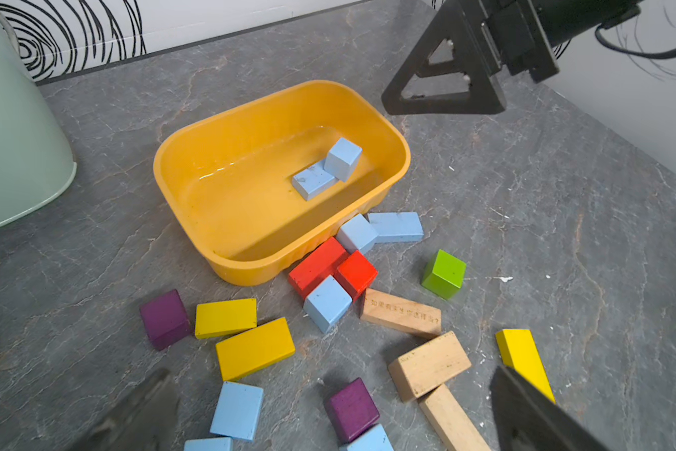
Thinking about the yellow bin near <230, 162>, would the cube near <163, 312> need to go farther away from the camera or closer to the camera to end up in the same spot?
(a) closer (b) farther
b
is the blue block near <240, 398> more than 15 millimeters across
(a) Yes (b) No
a
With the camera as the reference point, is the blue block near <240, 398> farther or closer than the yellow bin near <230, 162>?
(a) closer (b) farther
a
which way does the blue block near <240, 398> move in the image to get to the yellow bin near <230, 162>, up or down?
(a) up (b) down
a
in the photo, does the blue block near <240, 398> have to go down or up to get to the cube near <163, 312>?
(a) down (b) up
b
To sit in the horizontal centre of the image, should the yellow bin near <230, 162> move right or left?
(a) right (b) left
a
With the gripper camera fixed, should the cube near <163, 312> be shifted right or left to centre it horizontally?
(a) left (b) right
b
